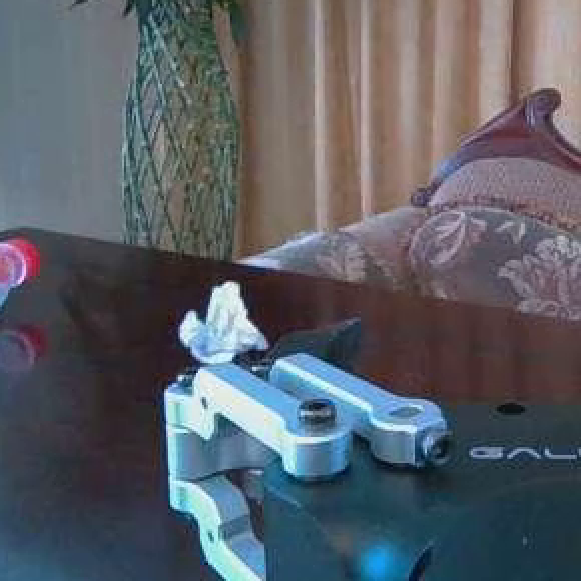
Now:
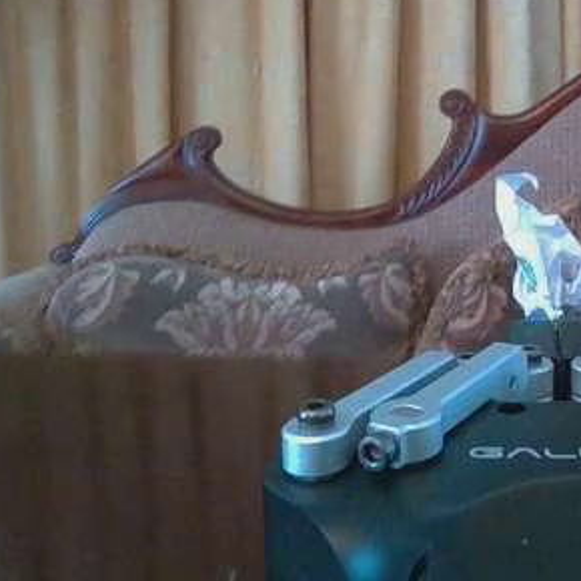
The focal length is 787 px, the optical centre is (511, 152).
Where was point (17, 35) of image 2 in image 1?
[388, 0]
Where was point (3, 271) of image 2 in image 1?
[371, 209]
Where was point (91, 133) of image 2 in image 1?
[443, 89]
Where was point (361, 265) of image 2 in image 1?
out of view
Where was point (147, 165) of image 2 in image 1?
[494, 122]
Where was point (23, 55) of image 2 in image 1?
[392, 18]
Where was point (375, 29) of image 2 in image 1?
out of view
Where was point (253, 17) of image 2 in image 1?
out of view
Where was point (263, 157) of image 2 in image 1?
out of view
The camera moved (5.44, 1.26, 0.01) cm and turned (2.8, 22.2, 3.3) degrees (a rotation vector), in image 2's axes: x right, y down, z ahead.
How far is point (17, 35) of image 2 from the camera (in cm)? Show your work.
Match in image 1: (388, 0)
Lens distortion: too large to triangulate
Depth ≈ 224.2 cm
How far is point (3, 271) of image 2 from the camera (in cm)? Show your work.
Match in image 1: (371, 209)
Lens distortion: too large to triangulate
Depth ≈ 223.9 cm
